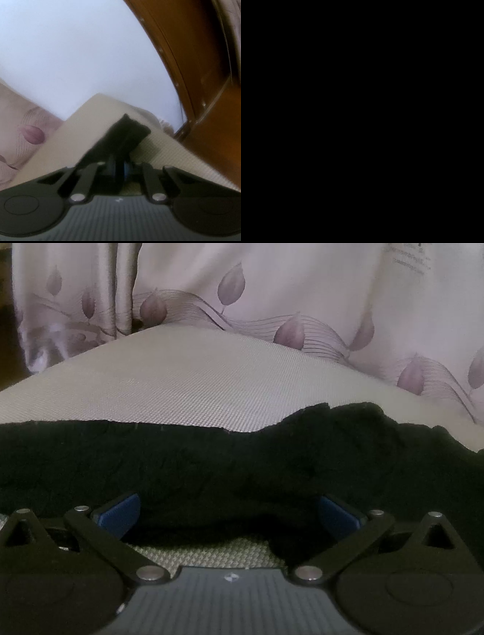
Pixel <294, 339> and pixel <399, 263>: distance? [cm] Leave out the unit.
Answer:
25.9
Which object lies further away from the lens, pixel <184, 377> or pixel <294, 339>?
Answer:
pixel <294, 339>
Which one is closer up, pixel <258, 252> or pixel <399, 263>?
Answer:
pixel <399, 263>
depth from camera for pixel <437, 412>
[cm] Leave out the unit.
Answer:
42.8
